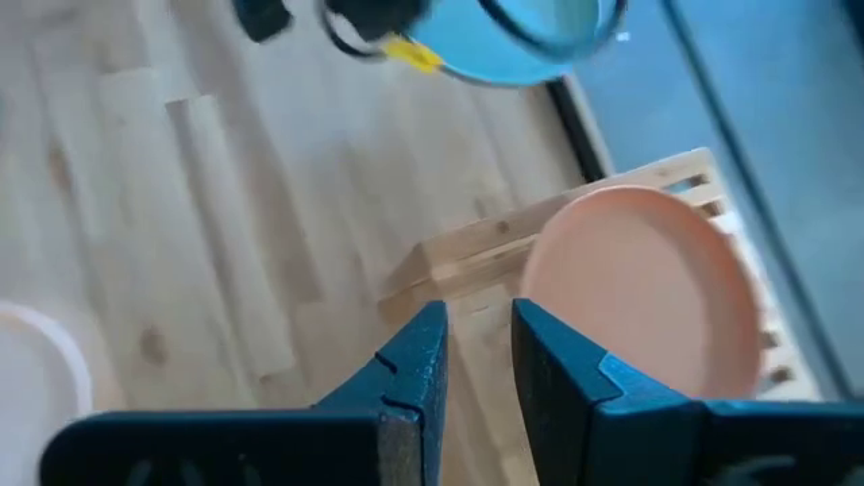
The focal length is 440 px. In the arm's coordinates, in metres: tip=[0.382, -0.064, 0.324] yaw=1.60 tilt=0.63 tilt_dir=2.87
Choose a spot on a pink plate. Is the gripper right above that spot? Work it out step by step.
Pink plate: at (635, 289)
Where the gripper would land: (381, 341)
Offset right in the picture ~ 0.167 m
Offset up in the picture ~ 0.033 m
Picture right, in the arm's axes = (cos(yaw), sin(yaw)) = (cos(1.60), sin(1.60)) = (-0.029, 1.000)
Picture up, in the arm's axes = (-sin(yaw), cos(yaw)) = (-1.000, -0.029)
Move = offset right * picture right + offset up * picture up = 0.167 * (-0.029, 1.000) + 0.033 * (-1.000, -0.029) = (-0.038, 0.166) m
New position = tip + move = (0.382, -0.064) + (-0.038, 0.166) = (0.344, 0.102) m
Distance to move = sqrt((-0.038)**2 + 0.166**2) = 0.170 m
Lined up (within 0.02 m)? 0.170 >= 0.02, so no
